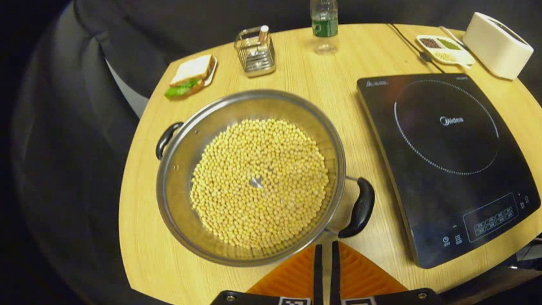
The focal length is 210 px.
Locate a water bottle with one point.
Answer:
(324, 15)

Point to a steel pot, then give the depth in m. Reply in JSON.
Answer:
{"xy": [184, 170], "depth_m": 0.293}

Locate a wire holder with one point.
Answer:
(254, 50)

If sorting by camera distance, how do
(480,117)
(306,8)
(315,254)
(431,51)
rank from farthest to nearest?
(306,8) → (431,51) → (480,117) → (315,254)

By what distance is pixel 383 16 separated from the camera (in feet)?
1.409

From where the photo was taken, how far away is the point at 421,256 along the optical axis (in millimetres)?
152

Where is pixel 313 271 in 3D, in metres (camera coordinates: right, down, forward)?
(0.020, 0.078, 0.099)

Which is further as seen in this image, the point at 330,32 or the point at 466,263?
the point at 330,32

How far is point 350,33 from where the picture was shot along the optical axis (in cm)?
46.9

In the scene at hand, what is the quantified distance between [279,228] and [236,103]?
20.8cm

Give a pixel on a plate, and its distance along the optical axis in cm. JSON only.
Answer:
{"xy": [209, 79], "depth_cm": 49.6}

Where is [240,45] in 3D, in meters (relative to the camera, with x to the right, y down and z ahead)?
(-0.080, -0.260, 0.398)

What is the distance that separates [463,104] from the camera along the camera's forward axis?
0.703ft

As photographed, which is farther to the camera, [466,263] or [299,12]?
[299,12]

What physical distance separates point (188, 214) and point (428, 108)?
0.387 meters

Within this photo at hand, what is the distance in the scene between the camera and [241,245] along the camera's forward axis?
24.0cm

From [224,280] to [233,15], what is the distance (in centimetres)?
75.1

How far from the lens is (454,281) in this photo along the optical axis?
139mm

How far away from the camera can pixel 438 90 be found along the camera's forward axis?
0.243m

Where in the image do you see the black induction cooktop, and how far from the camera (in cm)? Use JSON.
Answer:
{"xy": [447, 163], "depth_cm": 18.9}

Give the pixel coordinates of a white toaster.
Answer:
(497, 44)

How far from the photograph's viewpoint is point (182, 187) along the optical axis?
0.282m

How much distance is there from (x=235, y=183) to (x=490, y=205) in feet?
1.154
